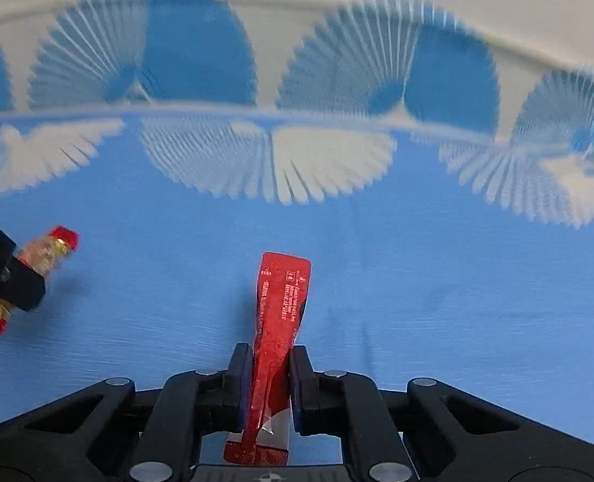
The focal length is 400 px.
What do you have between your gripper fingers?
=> A slim red packet.
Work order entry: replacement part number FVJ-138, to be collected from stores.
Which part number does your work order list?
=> The work order lists part number FVJ-138.
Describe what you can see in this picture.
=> A black two-fingered gripper is around a slim red packet over a blue cloth with a fan-patterned border, and part of a black object and something with a red end show at the left edge.
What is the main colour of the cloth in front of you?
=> The cloth is mainly blue.
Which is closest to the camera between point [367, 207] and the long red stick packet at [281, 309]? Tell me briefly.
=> The closer one is the long red stick packet at [281, 309].
